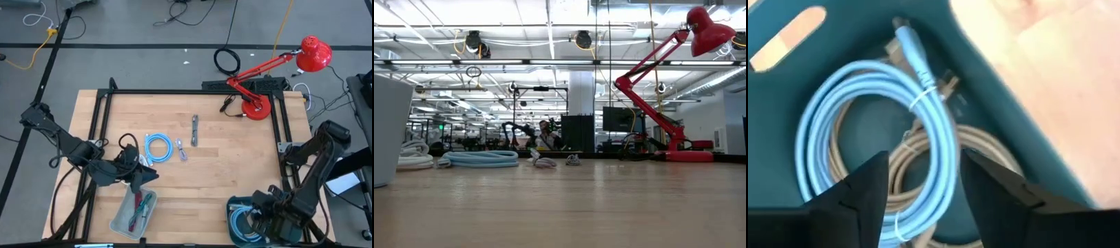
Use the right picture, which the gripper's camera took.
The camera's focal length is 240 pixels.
(1) distance gripper fingertips→the teal bin at pixel [754, 124]?
Solution: The teal bin at pixel [754, 124] is 0.140 metres away.
(2) Fingertips: closer than 0.18 metres to the beige coil at pixel [985, 143]?
Solution: yes
